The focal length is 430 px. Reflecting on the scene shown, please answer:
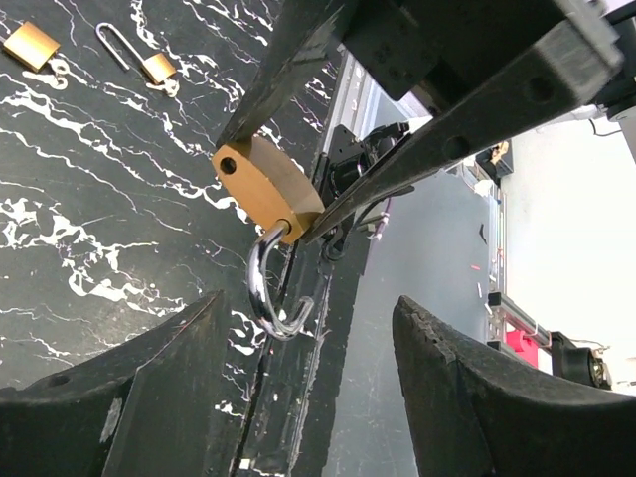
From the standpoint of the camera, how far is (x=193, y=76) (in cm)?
51.4

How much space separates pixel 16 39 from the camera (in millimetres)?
377

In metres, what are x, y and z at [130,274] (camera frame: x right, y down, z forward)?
(-0.180, 0.035, 0.408)

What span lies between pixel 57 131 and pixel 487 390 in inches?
17.28

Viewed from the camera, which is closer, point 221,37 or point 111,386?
point 111,386

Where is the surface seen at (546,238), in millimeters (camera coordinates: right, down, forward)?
(1349, 3, 2545)

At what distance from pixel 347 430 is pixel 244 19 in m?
0.57

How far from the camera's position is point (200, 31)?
538mm

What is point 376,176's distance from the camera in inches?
6.47

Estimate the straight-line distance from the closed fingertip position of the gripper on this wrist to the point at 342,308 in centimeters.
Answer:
45.2

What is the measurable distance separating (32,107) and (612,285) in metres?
2.52

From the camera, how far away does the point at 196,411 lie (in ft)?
0.35

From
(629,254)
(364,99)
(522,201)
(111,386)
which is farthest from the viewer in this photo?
(522,201)

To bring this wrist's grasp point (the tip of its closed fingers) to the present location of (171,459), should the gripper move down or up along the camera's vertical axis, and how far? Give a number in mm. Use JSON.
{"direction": "down", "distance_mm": 27}

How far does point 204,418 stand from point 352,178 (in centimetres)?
51.1

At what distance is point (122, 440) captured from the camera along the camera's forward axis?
0.219 ft

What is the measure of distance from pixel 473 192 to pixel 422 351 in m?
0.94

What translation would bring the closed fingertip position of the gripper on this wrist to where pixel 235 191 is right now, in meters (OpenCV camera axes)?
(-0.030, -0.038, 0.025)

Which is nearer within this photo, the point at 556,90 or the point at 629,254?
the point at 556,90

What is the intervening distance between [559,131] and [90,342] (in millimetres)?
3156

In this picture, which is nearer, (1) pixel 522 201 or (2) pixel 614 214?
(2) pixel 614 214

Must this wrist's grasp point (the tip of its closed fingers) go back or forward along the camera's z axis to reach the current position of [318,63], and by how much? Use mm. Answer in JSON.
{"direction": "forward", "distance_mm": 35}

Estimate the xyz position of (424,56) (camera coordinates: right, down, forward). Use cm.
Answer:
(4.1, -7.0, 16.6)

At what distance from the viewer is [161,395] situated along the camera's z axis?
83 millimetres

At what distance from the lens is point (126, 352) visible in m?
0.09

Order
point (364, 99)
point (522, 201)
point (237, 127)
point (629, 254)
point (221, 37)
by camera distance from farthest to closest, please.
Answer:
point (522, 201) → point (629, 254) → point (364, 99) → point (221, 37) → point (237, 127)

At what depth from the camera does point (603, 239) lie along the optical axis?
2.31m
